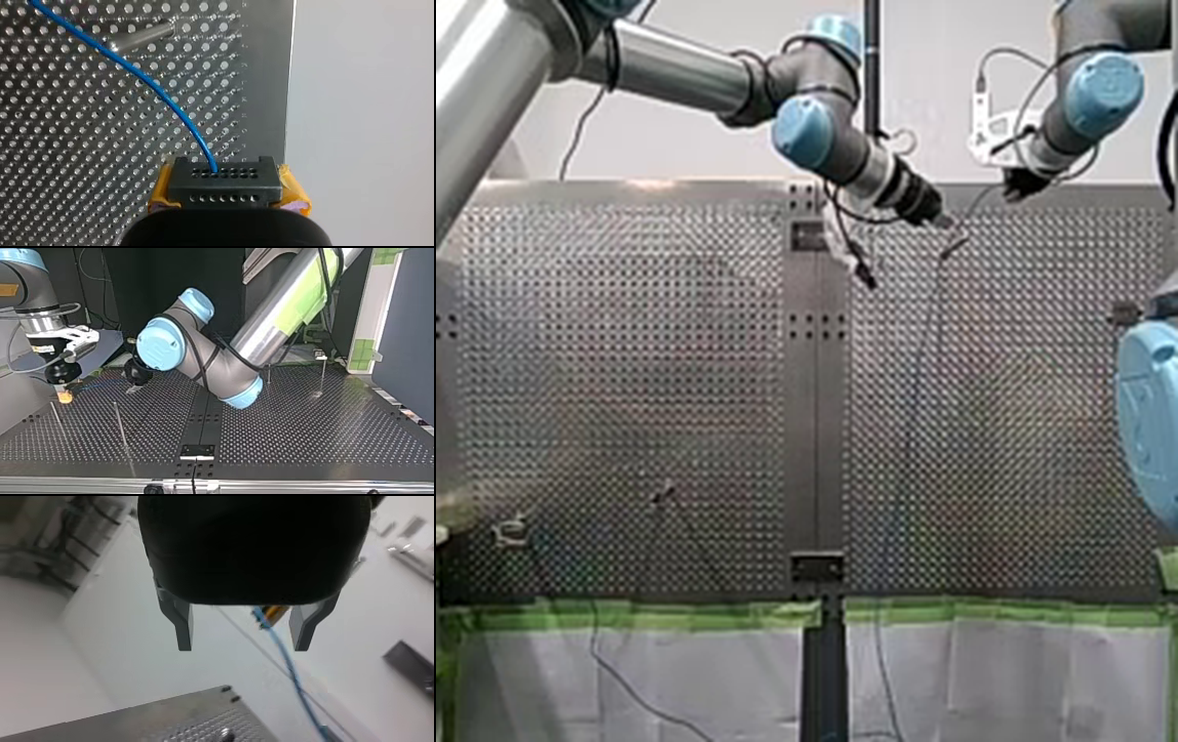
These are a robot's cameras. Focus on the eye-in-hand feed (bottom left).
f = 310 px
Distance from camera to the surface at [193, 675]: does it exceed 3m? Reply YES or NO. NO
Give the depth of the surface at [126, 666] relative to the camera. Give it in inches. The surface at [126, 666] sits about 56.2in away.
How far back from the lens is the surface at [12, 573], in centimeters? 173.6cm, roughly.
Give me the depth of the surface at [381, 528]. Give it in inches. Close to 48.5in.
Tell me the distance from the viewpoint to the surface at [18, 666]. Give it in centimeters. It's 123.3cm away.
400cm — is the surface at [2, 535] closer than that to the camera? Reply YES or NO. YES
